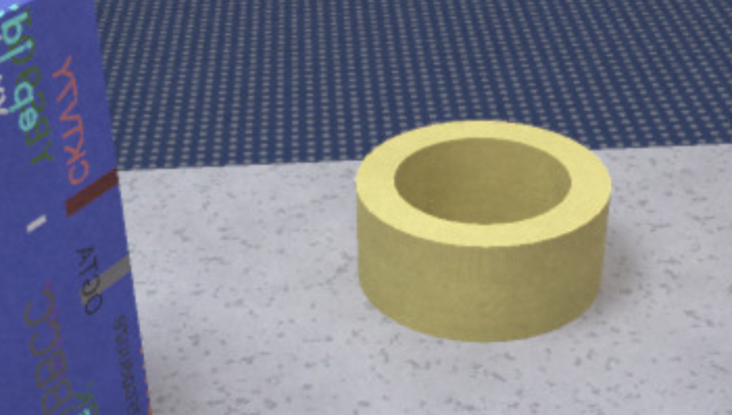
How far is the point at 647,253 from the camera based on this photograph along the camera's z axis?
602mm

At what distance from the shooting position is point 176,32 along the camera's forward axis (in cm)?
262.0

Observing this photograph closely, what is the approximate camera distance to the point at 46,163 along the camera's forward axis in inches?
16.07

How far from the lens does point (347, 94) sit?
2.355 meters

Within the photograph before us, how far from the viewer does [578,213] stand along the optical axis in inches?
21.29

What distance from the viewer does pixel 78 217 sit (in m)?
0.429

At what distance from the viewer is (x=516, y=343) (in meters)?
0.545

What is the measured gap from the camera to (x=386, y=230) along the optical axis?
0.539m

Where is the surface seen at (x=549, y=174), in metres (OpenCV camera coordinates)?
(0.082, -0.015, 0.589)

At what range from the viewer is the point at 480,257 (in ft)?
1.717
